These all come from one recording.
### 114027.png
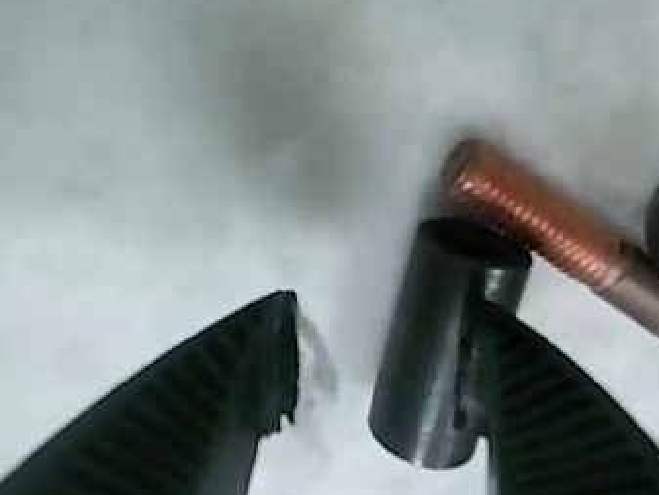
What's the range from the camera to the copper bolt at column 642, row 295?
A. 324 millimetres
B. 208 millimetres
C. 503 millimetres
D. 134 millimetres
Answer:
D.
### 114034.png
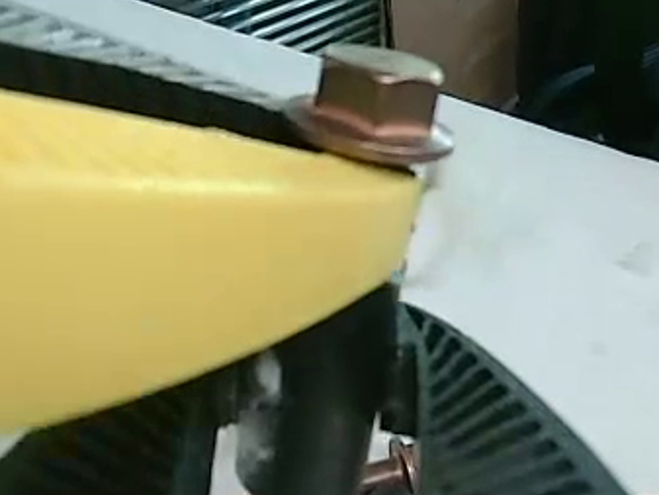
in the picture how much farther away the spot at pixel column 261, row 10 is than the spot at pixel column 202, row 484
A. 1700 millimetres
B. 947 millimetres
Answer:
B.
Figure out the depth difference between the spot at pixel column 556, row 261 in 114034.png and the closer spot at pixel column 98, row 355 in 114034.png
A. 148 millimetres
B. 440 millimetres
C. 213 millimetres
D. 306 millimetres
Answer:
D.
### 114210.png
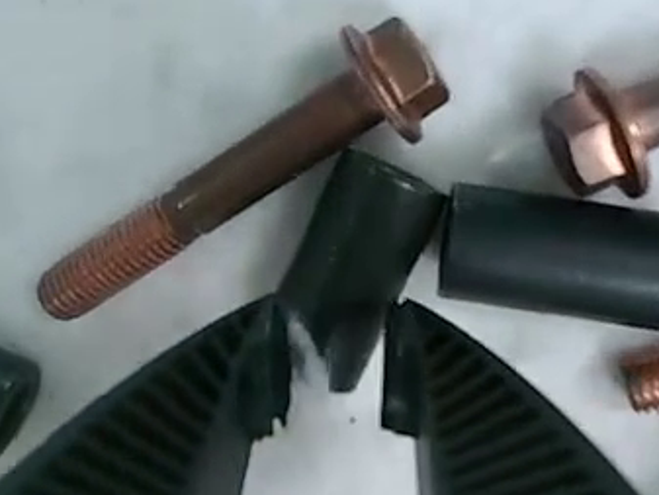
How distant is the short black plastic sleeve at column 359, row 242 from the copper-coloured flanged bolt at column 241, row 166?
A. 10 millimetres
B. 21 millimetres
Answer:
B.
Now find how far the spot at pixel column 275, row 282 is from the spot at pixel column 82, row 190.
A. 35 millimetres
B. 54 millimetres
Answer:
A.
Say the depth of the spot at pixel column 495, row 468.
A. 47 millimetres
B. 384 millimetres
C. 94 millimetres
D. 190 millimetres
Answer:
C.
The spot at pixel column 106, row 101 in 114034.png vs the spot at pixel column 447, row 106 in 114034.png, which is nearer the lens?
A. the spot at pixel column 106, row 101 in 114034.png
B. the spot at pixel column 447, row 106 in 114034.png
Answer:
A.
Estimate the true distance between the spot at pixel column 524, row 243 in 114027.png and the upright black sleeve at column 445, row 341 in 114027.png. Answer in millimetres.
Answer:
19 millimetres
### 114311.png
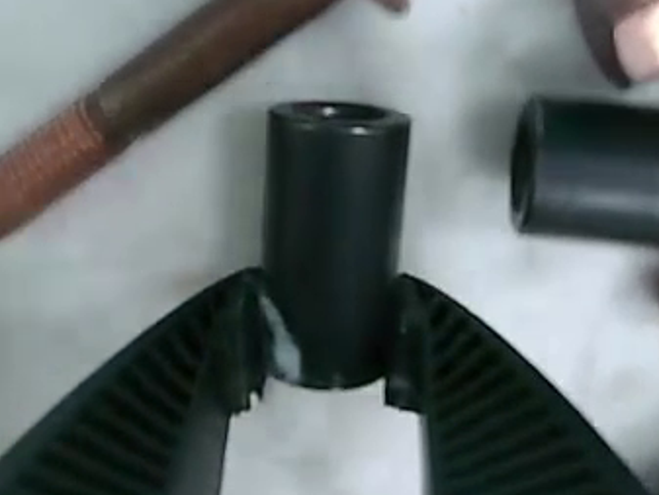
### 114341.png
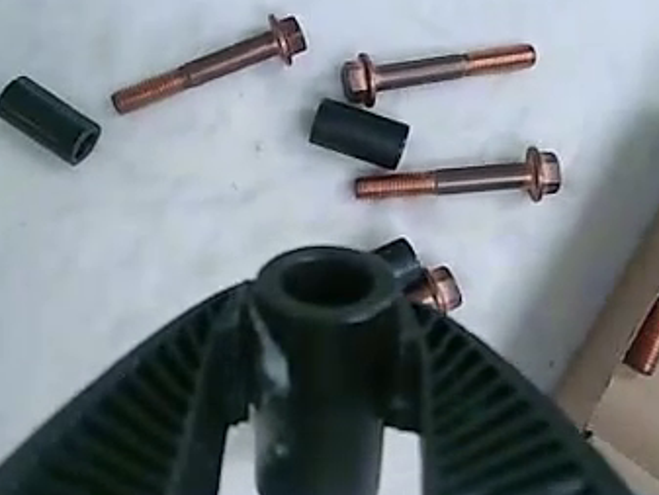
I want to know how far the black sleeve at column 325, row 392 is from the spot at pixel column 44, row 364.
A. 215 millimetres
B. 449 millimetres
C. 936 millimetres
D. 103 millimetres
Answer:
A.
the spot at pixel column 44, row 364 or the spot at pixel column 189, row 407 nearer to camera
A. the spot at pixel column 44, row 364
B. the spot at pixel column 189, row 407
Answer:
B.
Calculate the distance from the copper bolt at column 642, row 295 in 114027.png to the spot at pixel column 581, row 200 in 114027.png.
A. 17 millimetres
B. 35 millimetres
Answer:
A.
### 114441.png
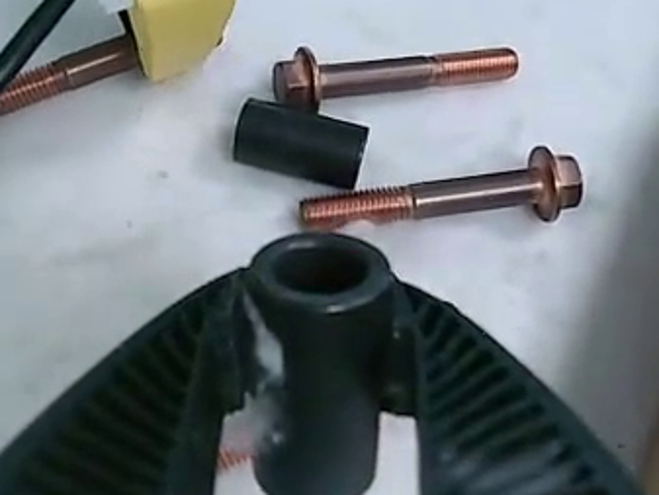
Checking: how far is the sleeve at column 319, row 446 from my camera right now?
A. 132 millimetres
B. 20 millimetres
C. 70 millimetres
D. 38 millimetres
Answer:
A.
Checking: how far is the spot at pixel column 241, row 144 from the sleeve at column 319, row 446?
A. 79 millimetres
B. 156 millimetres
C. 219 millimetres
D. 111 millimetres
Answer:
D.
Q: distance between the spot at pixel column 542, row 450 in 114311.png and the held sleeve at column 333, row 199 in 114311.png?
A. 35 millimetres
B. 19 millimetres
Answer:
A.
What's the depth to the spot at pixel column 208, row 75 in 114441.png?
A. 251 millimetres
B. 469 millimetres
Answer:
A.
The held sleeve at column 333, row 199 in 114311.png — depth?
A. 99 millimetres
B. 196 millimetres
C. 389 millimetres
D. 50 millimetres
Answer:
A.
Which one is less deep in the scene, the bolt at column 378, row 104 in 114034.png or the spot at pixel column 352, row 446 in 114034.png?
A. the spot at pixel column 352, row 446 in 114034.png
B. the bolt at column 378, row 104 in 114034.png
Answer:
B.
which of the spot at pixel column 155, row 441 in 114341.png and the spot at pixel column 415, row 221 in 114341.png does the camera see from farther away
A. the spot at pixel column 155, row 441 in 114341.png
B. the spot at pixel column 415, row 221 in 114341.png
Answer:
B.
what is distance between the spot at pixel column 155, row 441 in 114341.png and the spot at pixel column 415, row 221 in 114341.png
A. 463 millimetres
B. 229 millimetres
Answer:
B.
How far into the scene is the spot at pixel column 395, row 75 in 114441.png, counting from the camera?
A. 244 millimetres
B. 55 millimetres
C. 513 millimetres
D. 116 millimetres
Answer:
A.
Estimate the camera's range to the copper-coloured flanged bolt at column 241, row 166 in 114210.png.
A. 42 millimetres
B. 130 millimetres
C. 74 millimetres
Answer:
B.
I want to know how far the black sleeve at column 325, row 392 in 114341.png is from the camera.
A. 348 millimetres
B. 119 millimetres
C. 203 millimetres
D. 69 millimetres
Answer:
B.
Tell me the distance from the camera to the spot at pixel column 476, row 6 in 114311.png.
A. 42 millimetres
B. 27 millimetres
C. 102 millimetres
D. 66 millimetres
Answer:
C.
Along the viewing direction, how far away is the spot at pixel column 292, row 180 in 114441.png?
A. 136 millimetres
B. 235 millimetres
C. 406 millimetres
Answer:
B.
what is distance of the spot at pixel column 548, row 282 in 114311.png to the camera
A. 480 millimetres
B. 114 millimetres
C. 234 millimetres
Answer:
B.
